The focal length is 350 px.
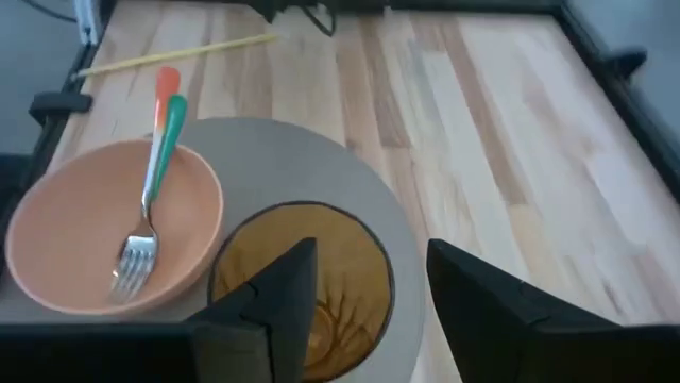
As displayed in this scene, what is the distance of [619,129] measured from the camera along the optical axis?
472 mm

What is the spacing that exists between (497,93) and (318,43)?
0.271 m

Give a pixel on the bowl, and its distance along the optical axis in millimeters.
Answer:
(64, 255), 269 millimeters

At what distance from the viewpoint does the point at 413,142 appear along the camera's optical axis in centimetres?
42.5

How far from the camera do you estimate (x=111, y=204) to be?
0.298 meters

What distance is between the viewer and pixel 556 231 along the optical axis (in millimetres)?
377

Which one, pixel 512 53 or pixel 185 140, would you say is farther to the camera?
pixel 512 53

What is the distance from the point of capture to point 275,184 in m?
0.375

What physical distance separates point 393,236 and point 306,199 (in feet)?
0.329

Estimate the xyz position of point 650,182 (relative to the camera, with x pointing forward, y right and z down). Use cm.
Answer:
(42.7, 38.8, -1.4)

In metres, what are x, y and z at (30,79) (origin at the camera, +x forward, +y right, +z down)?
(0.423, -0.386, -0.142)

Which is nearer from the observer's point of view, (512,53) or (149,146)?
(149,146)

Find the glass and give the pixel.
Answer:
[323, 255]

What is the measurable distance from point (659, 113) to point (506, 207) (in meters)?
0.303

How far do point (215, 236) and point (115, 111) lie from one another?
258 mm

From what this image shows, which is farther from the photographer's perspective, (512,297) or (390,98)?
(390,98)

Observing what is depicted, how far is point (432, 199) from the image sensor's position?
15.15 inches

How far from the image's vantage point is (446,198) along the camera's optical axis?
0.387 meters

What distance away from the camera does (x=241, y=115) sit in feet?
1.388
